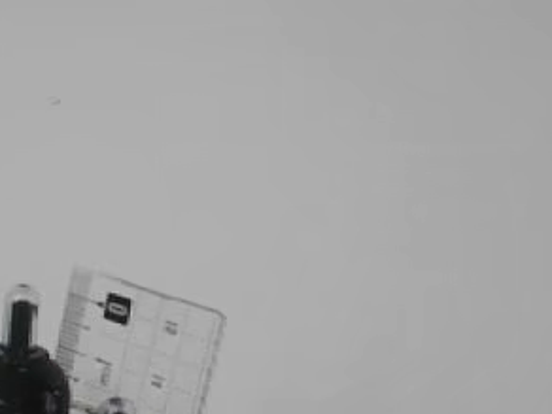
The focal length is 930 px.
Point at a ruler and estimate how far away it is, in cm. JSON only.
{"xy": [142, 345], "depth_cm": 15.8}
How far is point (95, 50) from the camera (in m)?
0.502
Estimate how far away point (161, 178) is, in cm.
41.8
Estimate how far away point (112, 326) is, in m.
0.160
